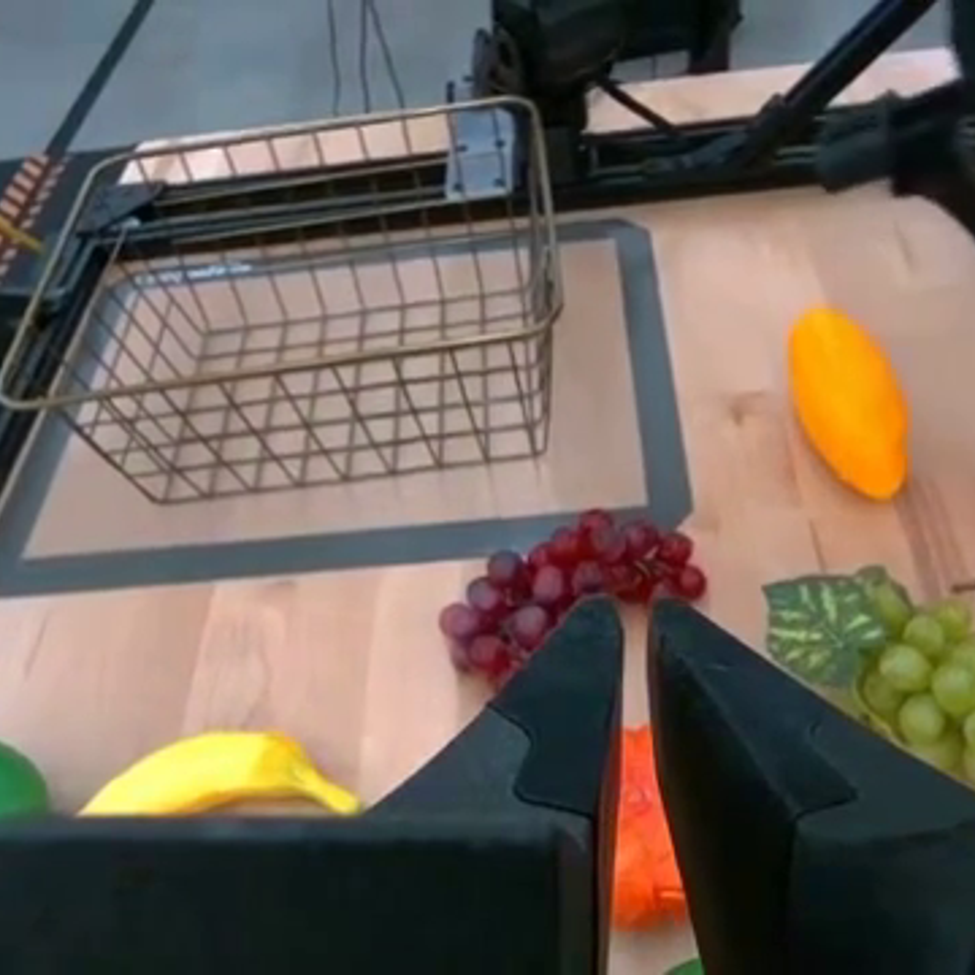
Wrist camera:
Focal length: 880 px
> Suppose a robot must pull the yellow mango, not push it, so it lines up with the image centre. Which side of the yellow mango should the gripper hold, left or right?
Left.
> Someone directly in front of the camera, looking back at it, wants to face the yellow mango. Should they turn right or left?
Left.
